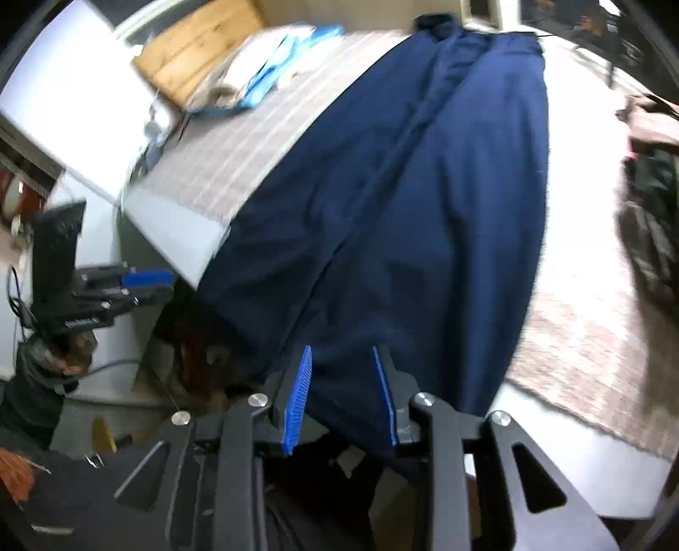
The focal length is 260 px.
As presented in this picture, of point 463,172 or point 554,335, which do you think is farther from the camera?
point 463,172

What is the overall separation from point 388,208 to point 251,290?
136mm

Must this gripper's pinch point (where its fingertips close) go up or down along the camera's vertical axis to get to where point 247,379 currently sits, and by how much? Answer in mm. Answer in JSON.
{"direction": "down", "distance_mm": 43}

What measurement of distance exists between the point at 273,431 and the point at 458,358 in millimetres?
129

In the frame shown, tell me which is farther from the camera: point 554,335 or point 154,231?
point 154,231

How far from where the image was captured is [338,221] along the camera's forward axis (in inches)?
8.43

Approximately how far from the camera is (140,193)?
1.509ft

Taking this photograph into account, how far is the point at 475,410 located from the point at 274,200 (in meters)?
0.255

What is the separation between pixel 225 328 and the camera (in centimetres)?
22.1

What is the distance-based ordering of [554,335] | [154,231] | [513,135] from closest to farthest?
1. [554,335]
2. [513,135]
3. [154,231]

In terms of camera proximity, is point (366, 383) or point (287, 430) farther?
point (366, 383)

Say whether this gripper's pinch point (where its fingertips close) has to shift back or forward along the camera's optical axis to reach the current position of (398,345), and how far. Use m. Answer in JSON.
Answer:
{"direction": "forward", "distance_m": 0.039}

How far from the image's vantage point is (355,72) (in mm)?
342

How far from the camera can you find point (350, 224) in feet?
0.688

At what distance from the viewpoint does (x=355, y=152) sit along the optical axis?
0.239 metres

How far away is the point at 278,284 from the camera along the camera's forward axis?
0.212 meters

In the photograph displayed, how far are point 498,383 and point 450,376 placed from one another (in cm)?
3.5

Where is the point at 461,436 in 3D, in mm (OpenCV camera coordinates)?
(38, 47, 64)

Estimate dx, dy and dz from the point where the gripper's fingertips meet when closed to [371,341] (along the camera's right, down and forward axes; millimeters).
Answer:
(20, 2, 42)

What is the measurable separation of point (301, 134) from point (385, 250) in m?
0.220

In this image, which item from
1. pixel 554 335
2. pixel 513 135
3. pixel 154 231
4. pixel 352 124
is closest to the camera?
pixel 554 335

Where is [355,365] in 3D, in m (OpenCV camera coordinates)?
(0.011, 0.056, 0.171)

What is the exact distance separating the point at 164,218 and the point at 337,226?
1.081 ft

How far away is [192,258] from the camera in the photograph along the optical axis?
0.284 meters

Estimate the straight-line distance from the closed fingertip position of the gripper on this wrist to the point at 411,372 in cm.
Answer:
6.0

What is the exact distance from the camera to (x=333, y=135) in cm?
26.0

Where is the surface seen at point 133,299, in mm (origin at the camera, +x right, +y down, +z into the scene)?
(-260, 20, 252)
